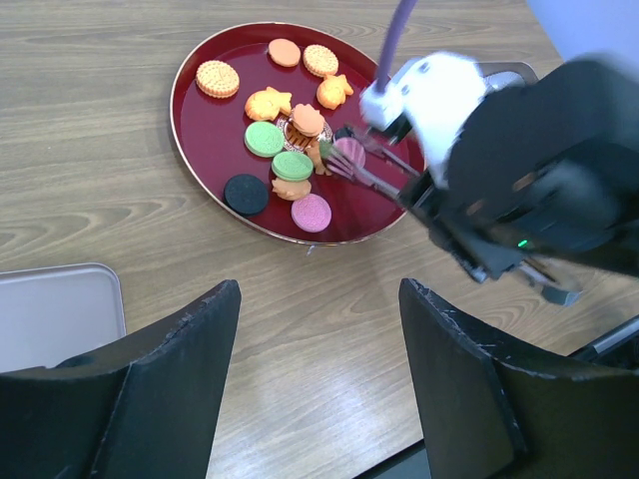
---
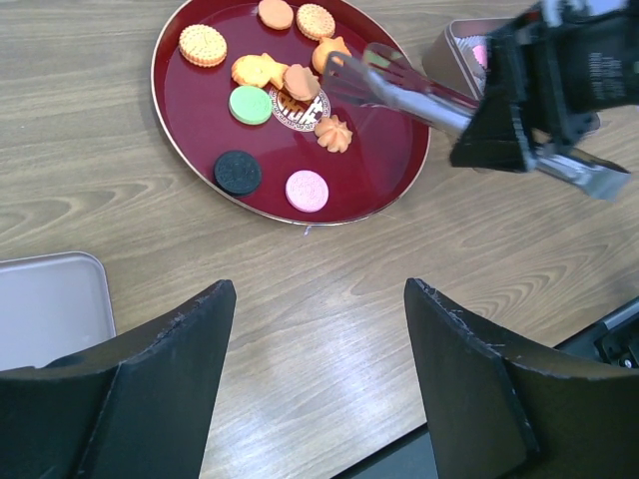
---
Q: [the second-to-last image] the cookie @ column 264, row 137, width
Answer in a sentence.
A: The width across the cookie @ column 264, row 137 works out to 4.3cm.
